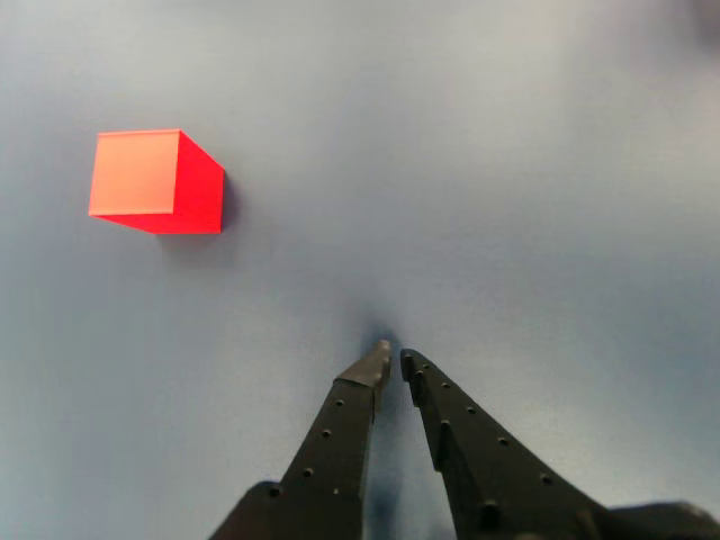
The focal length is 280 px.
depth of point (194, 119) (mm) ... 165
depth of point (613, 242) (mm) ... 147
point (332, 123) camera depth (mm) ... 161
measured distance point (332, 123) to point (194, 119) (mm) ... 83
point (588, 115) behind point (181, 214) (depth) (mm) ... 28
